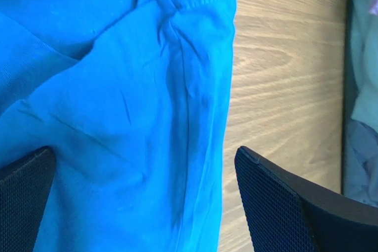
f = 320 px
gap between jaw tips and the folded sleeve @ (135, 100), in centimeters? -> 3 cm
